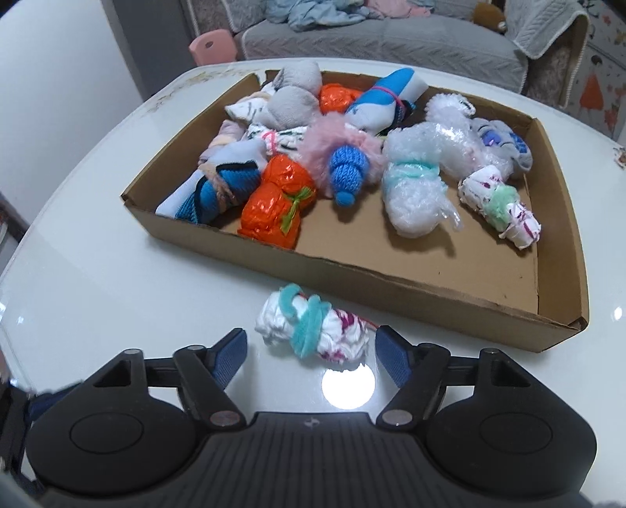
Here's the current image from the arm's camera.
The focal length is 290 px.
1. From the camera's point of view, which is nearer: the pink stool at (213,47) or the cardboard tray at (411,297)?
It's the cardboard tray.
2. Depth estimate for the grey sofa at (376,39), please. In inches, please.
31.8 in or so.
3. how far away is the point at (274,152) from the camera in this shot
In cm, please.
Maybe 23.4 cm.
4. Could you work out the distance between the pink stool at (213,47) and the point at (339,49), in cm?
Estimated: 49.0 cm.
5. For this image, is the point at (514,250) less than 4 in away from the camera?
No.
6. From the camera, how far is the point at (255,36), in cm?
Its depth is about 92.3 cm.
